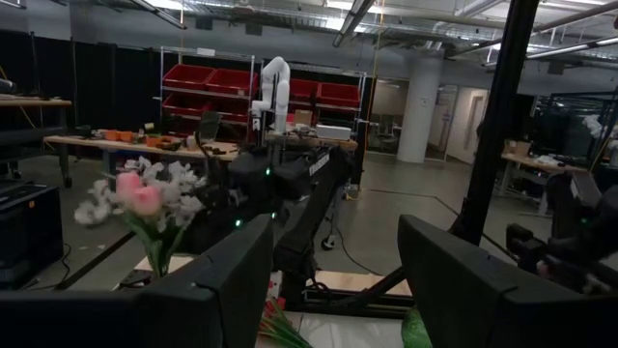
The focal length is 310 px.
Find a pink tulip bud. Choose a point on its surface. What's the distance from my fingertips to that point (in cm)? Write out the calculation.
Where the fingertips would meet: pixel (340, 231), depth ≈ 11.0 cm
Pink tulip bud: pixel (147, 202), depth ≈ 43.0 cm
Ahead = object depth − fingertip depth = 43.0 − 11.0 = 32.0 cm
Right of the fingertips ≈ -23.6 cm
Down from the fingertips ≈ 1.6 cm
Straight-line distance = √(ahead² + right² + down²) = √(32.0² + (-23.6)² + 1.6²) = 39.8 cm
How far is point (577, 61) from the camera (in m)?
4.720
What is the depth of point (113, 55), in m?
3.639
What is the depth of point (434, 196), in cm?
494.9
